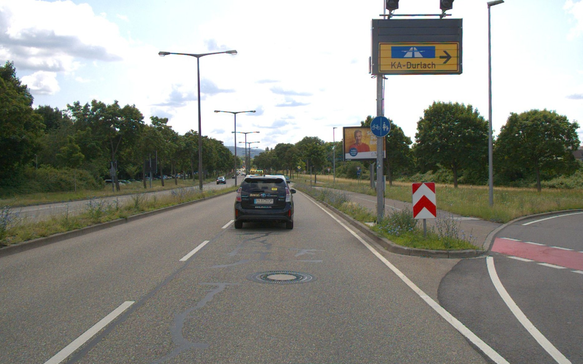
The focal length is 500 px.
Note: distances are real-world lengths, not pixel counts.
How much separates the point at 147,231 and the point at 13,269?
5958 mm

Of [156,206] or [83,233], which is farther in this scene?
[156,206]

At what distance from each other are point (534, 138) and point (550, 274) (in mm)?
59841

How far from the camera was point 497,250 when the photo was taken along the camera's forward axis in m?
11.1

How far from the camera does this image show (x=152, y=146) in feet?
228

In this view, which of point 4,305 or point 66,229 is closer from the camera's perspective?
point 4,305

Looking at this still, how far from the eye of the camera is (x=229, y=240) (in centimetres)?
1235

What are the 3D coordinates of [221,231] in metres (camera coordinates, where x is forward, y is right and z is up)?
(14.17, -1.98, -1.33)

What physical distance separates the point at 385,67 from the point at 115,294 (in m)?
10.3

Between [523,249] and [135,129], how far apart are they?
53.2 meters

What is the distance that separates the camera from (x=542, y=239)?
13.6 metres

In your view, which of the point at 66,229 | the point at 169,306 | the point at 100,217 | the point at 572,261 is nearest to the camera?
the point at 169,306

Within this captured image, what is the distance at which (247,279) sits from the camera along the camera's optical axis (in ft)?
25.0

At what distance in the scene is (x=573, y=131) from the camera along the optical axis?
62487 millimetres

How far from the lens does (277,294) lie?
679cm

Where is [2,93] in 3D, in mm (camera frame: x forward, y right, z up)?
(32758, -18757, 5484)

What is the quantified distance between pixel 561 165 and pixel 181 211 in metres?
56.0

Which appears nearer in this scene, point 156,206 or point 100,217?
point 100,217

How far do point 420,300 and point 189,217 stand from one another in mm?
13907

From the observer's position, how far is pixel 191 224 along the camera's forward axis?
654 inches

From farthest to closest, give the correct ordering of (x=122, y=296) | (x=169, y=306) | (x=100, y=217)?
(x=100, y=217) > (x=122, y=296) > (x=169, y=306)

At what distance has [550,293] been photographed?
6.95 metres

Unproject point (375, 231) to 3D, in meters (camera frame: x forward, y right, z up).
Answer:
(13.42, 2.24, -1.25)
